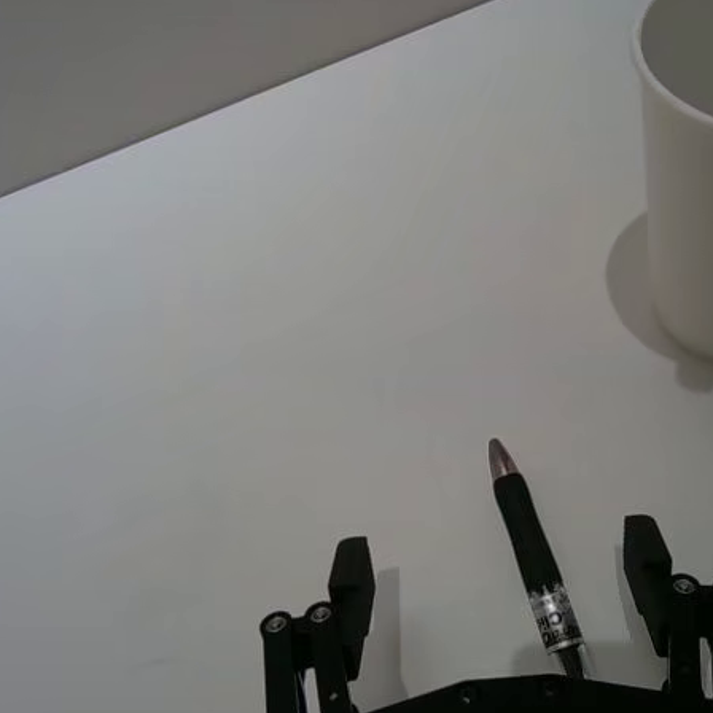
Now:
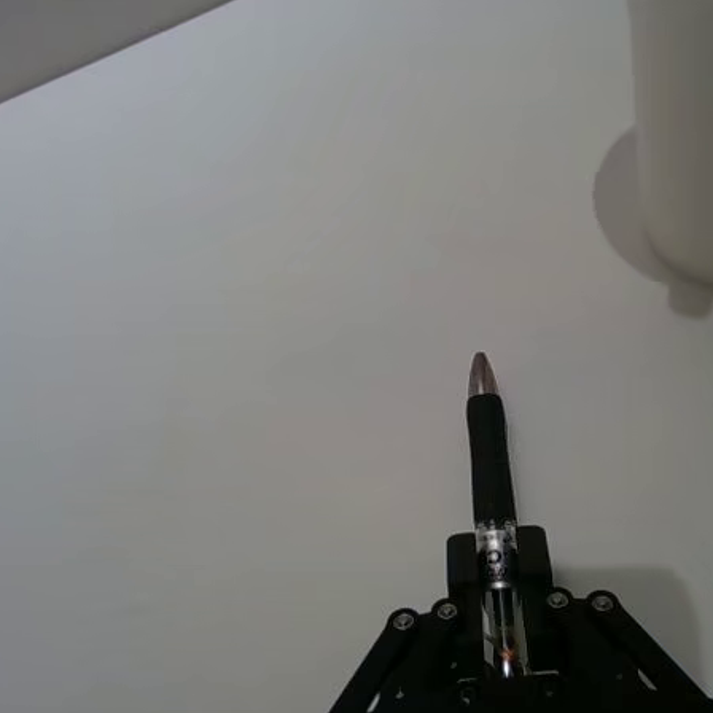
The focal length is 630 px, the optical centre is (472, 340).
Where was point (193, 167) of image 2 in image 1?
[234, 241]
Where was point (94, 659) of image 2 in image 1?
[137, 712]
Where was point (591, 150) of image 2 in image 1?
[603, 233]
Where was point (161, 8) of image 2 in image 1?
[207, 94]
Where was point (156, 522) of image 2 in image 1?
[198, 579]
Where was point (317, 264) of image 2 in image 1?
[350, 335]
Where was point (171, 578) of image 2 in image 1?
[211, 633]
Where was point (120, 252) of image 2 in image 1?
[165, 319]
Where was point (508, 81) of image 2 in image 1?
[526, 168]
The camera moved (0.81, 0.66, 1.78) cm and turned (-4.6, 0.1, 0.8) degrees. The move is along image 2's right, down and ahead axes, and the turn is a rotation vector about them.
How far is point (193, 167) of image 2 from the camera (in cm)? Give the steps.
Same point in image 1: (234, 241)
Lens distortion: small
Without the rotation = (234, 241) rotated by (4.6, -0.1, -0.8) degrees = (227, 192)
Disparity in x = 227 - 193 = 34 px
Pixels from centre = 227 - 472 = -245 px
Depth = (focal length · move right - pixels from centre · move ahead) / disparity = (630 · 0.81 - (-245) · 1.78) / 34 = (510.3 - (-436.1)) / 34 = 946.4 / 34 = 27.8 cm
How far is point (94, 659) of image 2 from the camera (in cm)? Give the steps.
Same point in image 1: (137, 712)
Lens distortion: small
Without the rotation = (137, 712) rotated by (4.6, -0.1, -0.8) degrees = (155, 651)
Disparity in x = 155 - 94 = 61 px
Pixels from centre = 155 - 472 = -317 px
Depth = (focal length · move right - pixels from centre · move ahead) / disparity = (630 · 0.81 - (-317) · 1.78) / 61 = (510.3 - (-564.26)) / 61 = 1074.56 / 61 = 17.6 cm
